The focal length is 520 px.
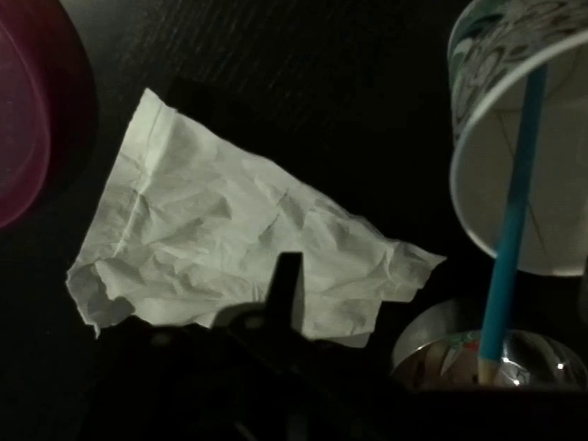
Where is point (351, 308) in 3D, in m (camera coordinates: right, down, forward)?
(0.039, 0.060, 0.351)

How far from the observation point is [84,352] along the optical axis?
0.41 m

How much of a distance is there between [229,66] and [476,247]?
18.0 centimetres

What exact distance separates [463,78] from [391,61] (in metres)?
0.08

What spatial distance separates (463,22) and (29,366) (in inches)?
15.87

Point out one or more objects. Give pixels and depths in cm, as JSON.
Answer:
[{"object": "patterned paper cup", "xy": [508, 41], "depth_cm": 15.7}, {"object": "blue pencil", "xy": [515, 217], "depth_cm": 16.5}]

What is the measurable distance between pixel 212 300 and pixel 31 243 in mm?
119

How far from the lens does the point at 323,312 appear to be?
35.4 cm

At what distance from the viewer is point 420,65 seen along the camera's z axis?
24.9cm

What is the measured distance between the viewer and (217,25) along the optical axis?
24.9 cm

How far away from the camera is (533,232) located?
0.587ft

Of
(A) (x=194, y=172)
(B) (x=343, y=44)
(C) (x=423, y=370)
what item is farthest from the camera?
(C) (x=423, y=370)

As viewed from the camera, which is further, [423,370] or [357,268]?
[423,370]

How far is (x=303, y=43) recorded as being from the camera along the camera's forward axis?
0.25m

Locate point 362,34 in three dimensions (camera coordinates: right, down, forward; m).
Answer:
(0.033, -0.088, 0.244)

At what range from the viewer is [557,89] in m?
0.22

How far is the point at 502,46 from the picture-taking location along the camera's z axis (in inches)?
6.28

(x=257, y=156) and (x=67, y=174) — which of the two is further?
(x=67, y=174)
